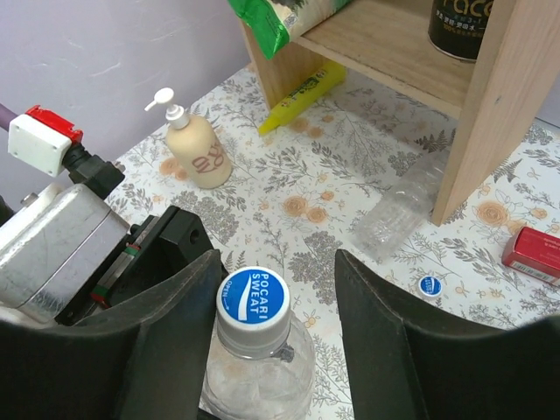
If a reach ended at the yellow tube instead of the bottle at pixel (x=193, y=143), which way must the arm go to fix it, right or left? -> left
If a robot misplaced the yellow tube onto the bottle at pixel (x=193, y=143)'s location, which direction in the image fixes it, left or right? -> right
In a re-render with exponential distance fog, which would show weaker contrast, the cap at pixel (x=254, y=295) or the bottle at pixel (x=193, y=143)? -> the bottle
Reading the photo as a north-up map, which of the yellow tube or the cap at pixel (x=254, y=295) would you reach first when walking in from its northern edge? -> the yellow tube
